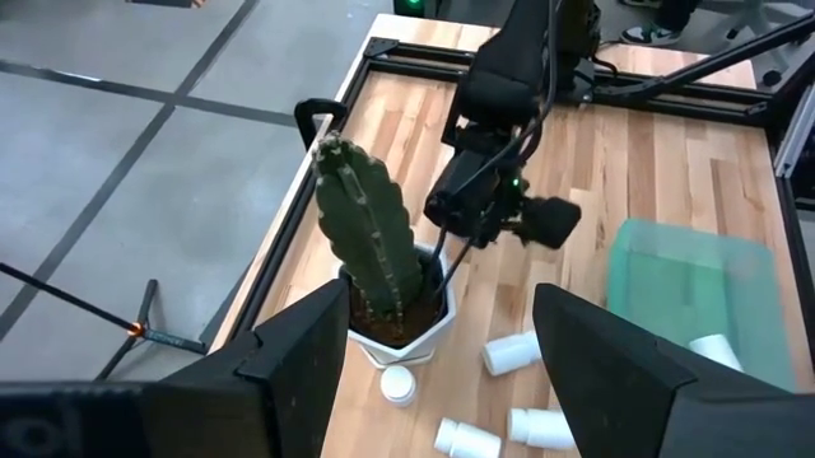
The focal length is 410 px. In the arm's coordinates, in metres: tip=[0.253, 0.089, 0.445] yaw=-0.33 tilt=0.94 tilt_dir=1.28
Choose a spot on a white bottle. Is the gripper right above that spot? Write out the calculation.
White bottle: at (511, 351)
Where the gripper would land: below the image
Error right in the image ≈ 0.089 m
Error up in the image ≈ 0.117 m
Image right, in the arm's axes = (cos(yaw), sin(yaw)) = (cos(-0.33), sin(-0.33)) = (0.946, -0.324)
Image up, in the arm's axes = (-sin(yaw), cos(yaw)) = (0.324, 0.946)
Move = error right · image right + error up · image up = 0.089 · (0.946, -0.324) + 0.117 · (0.324, 0.946) = (0.122, 0.082) m
Target = tip + move = (0.253, 0.089) + (0.122, 0.082) = (0.375, 0.171) m
Distance to move = √(0.122² + 0.082²) = 0.147 m
Lined up (within 0.02 m)? 0.147 ≥ 0.02, so no
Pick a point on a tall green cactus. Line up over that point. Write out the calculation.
Tall green cactus: at (366, 229)
Where the gripper would land: below the image
Error right in the image ≈ -0.053 m
Error up in the image ≈ 0.130 m
Image right, in the arm's axes = (cos(yaw), sin(yaw)) = (cos(-0.33), sin(-0.33)) = (0.946, -0.324)
Image up, in the arm's axes = (-sin(yaw), cos(yaw)) = (0.324, 0.946)
Move = error right · image right + error up · image up = -0.053 · (0.946, -0.324) + 0.130 · (0.324, 0.946) = (-0.008, 0.140) m
Target = tip + move = (0.253, 0.089) + (-0.008, 0.140) = (0.245, 0.229) m
Distance to move = √((-0.008)² + 0.140²) = 0.140 m
Lined up already (within 0.02 m)? 0.140 ≥ 0.02, so no
